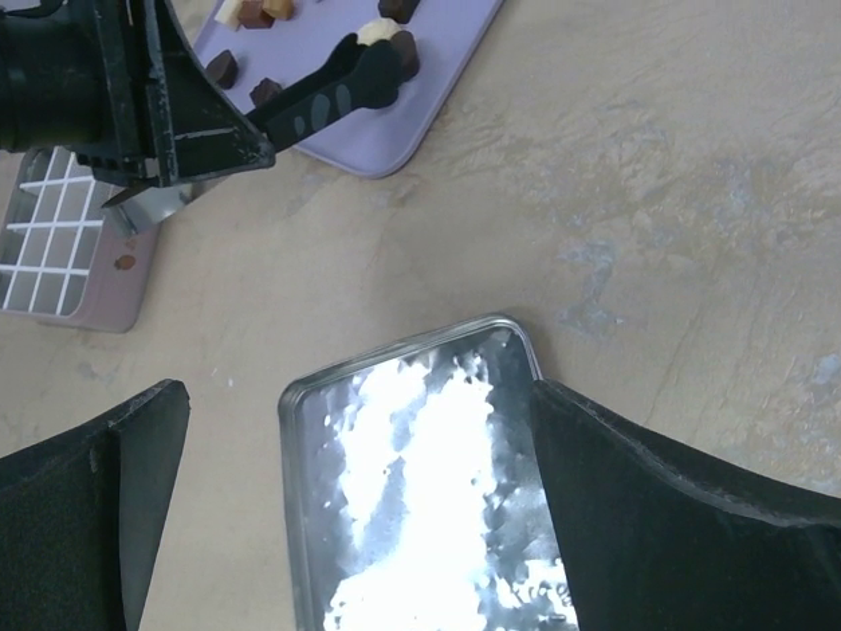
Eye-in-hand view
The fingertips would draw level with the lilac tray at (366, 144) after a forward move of 0.30 meters.
